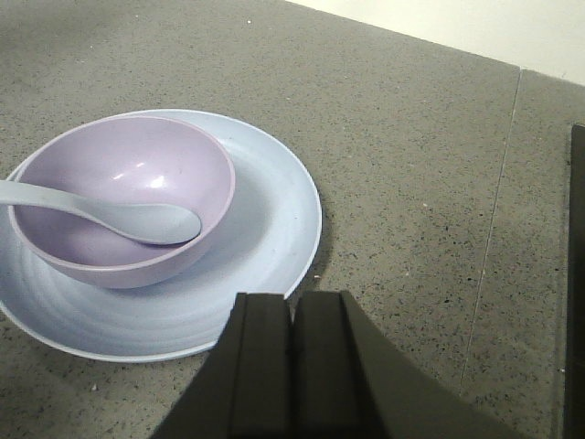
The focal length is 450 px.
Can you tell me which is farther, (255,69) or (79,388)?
(255,69)

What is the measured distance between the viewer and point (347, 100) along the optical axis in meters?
0.474

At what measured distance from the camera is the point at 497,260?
0.347m

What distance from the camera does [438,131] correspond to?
0.451 metres

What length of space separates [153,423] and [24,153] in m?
0.252

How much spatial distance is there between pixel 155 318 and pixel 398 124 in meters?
0.298

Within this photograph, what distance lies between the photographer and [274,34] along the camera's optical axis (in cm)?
55.9

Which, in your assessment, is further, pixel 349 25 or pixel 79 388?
pixel 349 25

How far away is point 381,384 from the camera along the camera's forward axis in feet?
0.246

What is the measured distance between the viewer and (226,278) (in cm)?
30.3

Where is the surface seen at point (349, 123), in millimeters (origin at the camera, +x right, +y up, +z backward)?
(56, 81, -447)

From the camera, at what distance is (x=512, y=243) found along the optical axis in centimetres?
36.0

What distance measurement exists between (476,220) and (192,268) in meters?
0.229

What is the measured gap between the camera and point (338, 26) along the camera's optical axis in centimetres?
59.0

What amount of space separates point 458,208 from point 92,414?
11.87 inches

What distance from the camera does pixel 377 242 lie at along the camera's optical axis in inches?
13.63

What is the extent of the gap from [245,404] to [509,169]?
16.18 inches

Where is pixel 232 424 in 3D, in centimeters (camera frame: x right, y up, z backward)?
(-0.9, -3.2, -6.7)

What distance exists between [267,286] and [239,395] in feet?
0.726

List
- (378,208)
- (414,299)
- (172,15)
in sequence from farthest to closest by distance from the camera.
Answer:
(172,15)
(378,208)
(414,299)

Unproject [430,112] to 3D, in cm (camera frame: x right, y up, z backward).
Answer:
(14.3, 9.7, -47.3)

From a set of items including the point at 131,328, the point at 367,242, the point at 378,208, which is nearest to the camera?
the point at 131,328

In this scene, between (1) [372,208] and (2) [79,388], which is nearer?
(2) [79,388]
